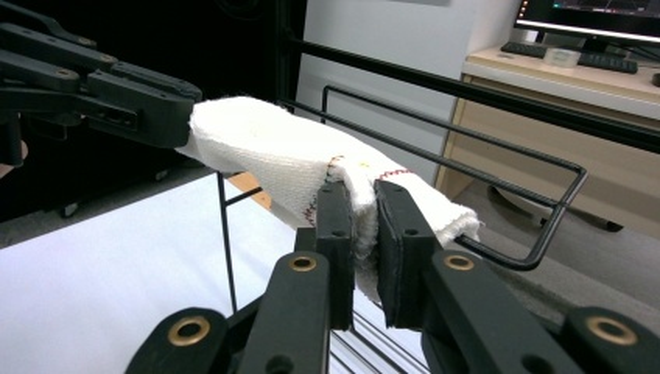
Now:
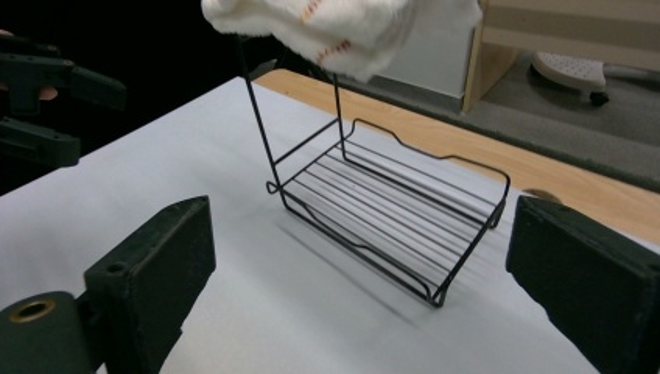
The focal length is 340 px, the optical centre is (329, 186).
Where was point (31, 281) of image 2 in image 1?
out of view
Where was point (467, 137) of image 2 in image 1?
hidden
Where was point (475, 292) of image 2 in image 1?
out of view
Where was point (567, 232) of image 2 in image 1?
on the gripper
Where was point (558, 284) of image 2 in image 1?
on the gripper
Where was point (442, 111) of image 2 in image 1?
hidden
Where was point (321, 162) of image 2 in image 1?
hidden
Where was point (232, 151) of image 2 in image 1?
[193, 265]
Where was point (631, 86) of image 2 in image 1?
[574, 217]
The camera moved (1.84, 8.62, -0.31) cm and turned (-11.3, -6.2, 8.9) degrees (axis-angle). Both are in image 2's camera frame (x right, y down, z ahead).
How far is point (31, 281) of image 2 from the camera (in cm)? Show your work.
Same point in image 1: out of view, so can't triangulate
Depth by eye ≈ 35.6 cm
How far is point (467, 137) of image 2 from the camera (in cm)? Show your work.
Same point in image 1: hidden, so can't triangulate
Depth by eye ≈ 47.5 cm
